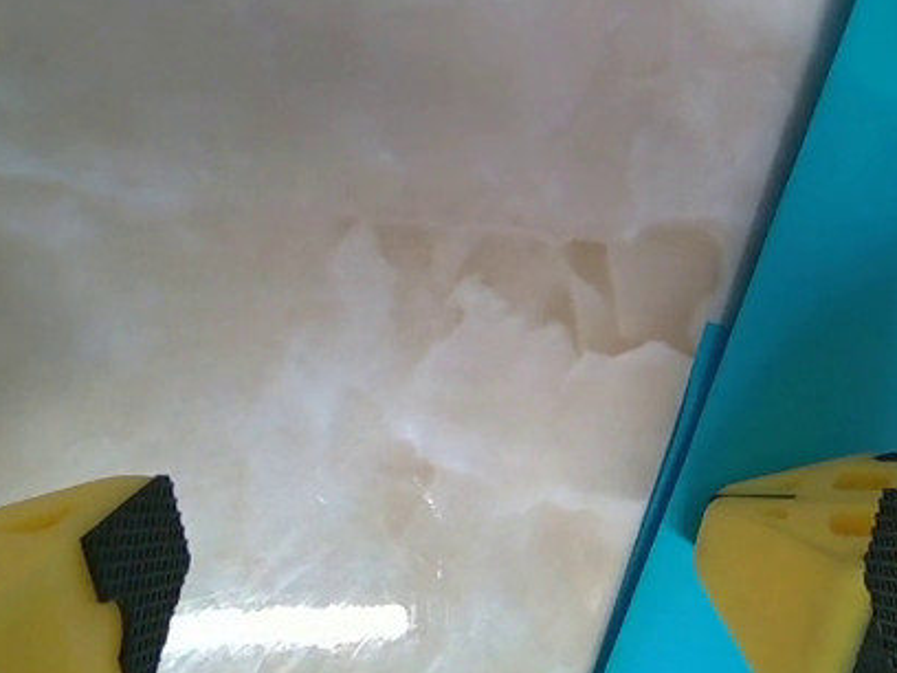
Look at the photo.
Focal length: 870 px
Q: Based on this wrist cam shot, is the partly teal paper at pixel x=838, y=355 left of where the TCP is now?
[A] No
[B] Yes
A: A
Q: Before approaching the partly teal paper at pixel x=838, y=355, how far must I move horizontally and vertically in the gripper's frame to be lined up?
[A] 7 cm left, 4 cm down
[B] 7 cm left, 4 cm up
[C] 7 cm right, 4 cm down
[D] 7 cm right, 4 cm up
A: C
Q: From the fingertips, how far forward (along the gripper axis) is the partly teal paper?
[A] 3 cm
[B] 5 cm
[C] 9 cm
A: C
